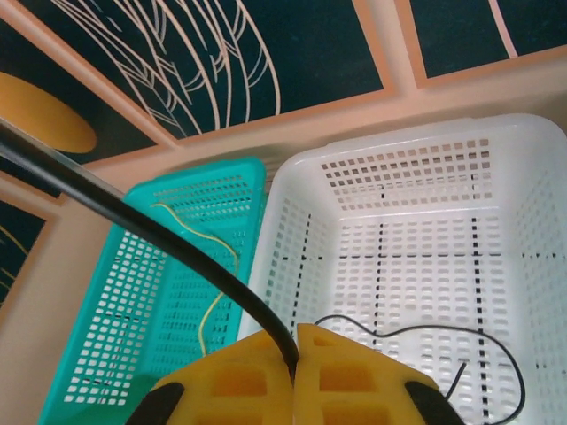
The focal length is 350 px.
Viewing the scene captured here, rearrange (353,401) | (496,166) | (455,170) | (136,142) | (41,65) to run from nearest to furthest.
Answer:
(353,401) → (496,166) → (455,170) → (41,65) → (136,142)

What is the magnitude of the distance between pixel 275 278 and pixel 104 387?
29.4cm

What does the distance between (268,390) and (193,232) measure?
1.646 ft

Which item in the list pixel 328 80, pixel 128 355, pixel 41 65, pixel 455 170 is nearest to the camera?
pixel 455 170

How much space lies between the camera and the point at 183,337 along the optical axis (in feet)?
1.593

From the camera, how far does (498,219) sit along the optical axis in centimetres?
35.4

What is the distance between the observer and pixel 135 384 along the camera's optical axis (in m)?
0.481

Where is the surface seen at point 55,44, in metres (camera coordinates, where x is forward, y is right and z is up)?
(0.392, -0.258, 0.194)

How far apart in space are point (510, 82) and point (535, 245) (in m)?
0.157

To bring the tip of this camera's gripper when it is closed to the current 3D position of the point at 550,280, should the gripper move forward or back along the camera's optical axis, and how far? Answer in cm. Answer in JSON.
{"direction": "forward", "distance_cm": 17.0}

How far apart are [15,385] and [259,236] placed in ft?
1.715

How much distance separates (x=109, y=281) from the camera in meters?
0.489

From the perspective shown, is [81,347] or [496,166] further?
[81,347]

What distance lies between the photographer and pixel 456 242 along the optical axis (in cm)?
36.7

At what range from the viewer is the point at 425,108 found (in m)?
0.377

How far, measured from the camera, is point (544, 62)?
0.308m

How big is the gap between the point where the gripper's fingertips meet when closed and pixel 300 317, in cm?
29.4

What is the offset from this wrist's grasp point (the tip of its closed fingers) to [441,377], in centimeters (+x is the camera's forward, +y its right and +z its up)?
(22.5, 14.3, -11.4)

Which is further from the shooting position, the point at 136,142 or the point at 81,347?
the point at 136,142

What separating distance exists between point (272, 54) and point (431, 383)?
353mm

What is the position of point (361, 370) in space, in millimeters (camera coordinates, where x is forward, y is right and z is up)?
(70, 16, -31)

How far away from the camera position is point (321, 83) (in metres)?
0.377

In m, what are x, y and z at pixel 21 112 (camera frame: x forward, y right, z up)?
(0.527, -0.398, 0.159)

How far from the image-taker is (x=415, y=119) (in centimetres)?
39.1

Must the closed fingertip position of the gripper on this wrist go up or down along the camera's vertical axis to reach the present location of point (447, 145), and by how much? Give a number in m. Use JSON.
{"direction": "up", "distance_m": 0.100}

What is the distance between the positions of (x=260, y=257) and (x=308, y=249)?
0.237ft

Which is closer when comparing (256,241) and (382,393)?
(382,393)
